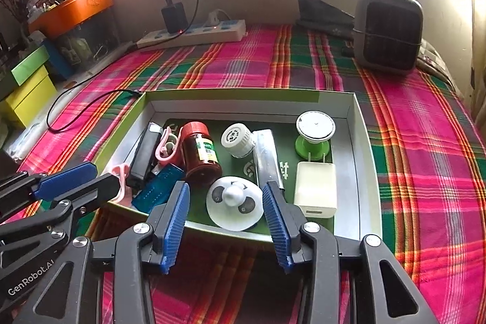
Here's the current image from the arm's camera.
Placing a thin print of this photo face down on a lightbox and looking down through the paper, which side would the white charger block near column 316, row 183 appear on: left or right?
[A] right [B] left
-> [B] left
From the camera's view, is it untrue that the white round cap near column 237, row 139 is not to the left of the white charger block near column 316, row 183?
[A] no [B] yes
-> [B] yes
